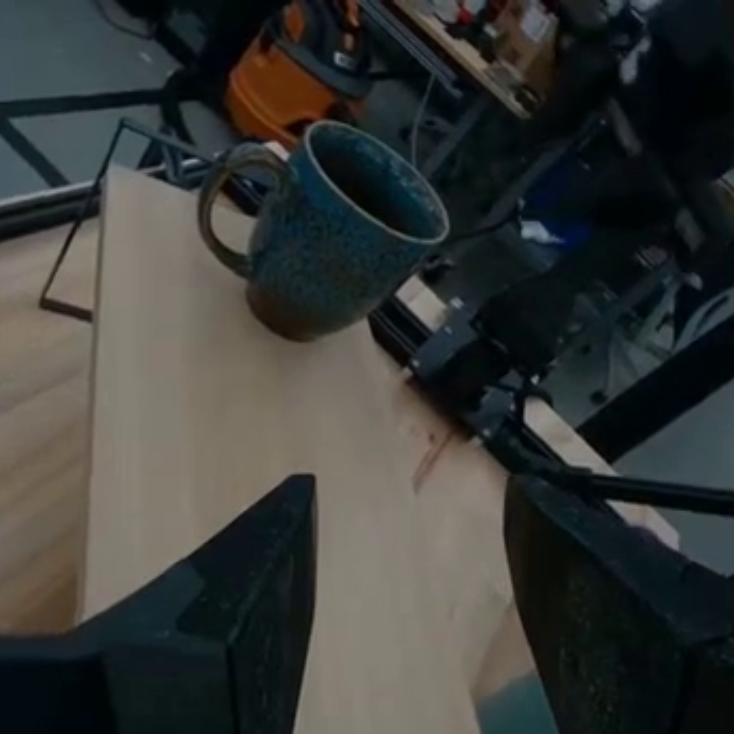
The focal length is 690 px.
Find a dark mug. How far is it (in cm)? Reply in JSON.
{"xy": [354, 222], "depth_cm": 36.1}
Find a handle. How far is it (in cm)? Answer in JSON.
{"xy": [249, 156], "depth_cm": 36.1}
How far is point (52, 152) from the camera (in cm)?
199.0
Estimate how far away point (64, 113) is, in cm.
213.6
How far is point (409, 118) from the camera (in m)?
3.60
